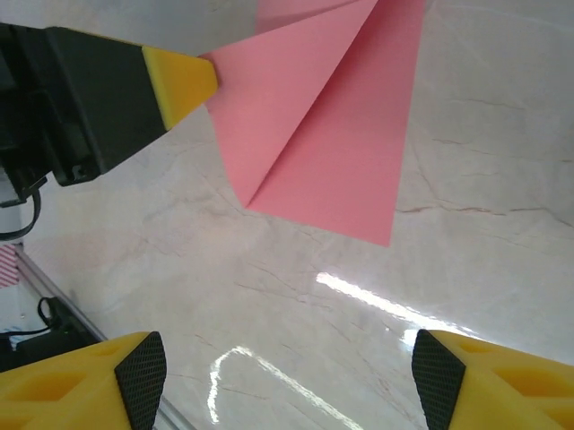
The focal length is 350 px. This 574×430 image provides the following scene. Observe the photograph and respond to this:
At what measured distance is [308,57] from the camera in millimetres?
174

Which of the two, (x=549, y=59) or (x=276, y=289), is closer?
(x=549, y=59)

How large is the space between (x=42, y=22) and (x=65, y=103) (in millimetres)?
385

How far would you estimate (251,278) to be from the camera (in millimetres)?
233

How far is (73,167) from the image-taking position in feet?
0.523

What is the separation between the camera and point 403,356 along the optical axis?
0.169 meters

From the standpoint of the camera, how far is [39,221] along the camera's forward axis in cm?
53.7

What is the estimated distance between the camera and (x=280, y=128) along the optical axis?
19.2 centimetres

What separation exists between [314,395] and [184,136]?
19.7 centimetres

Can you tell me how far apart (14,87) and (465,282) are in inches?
7.80

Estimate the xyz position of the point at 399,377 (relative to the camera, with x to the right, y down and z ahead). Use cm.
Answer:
(5.7, 7.9, 17.2)

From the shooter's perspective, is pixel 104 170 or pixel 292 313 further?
pixel 292 313

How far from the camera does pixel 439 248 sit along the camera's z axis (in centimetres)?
15.1

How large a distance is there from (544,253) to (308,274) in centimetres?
11.2

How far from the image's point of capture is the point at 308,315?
0.674 ft

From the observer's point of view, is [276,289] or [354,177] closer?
[354,177]

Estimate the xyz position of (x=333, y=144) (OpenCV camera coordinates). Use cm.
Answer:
(2.6, -3.6, 17.9)
